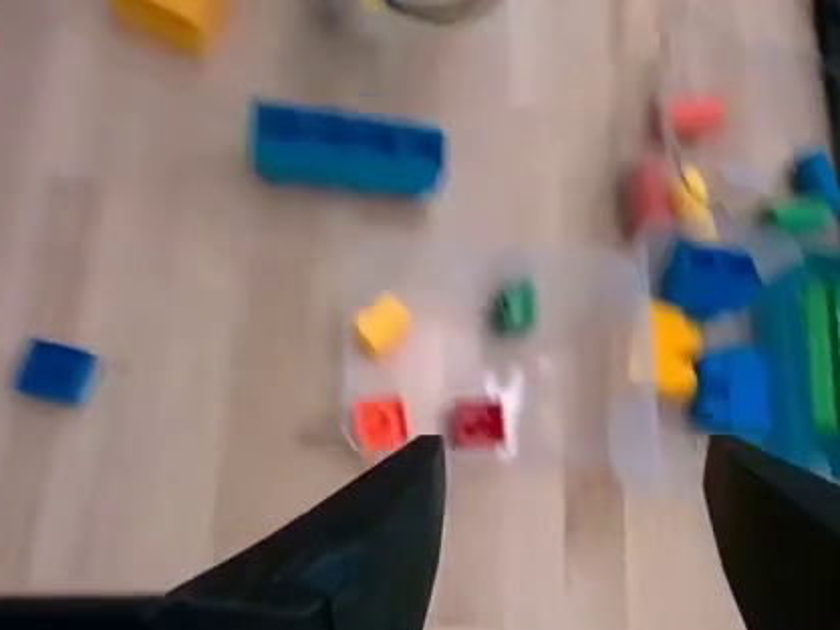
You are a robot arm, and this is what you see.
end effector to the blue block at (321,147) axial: 14.0 inches
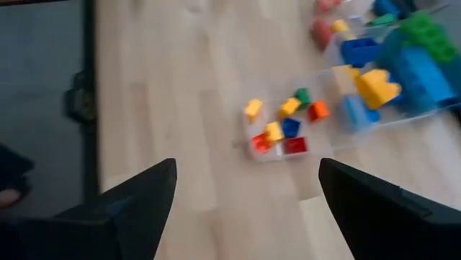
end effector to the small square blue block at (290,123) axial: 12.3 inches
